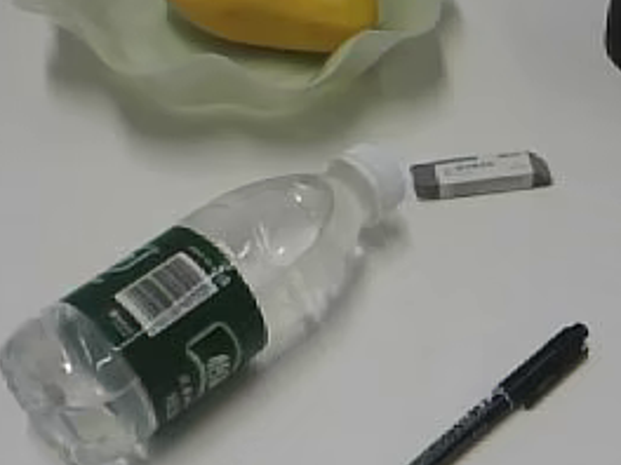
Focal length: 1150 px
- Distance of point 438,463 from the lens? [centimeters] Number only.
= 41.1
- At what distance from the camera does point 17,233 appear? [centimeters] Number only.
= 51.4
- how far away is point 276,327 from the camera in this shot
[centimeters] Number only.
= 43.9
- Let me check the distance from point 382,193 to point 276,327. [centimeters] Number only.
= 7.7
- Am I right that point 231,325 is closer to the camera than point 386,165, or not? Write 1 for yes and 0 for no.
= 1
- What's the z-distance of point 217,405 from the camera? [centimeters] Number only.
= 44.2
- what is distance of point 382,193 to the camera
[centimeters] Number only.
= 47.6
